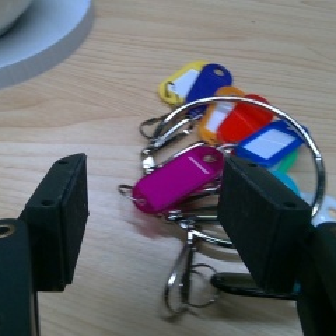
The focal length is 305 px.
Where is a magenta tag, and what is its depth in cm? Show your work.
Pixel: (176, 181)
Opposite edges: (136, 205), (220, 152)
Apparent span = sqrt((220 - 136)^2 + (205 - 152)^2) = 99 px
True span ≈ 4.8 cm
Depth = focal length * true span / apparent span = 305 * 4.8 / 99 = 14.8 cm
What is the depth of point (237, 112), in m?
0.171
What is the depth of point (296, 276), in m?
0.077
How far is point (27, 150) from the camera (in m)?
0.172
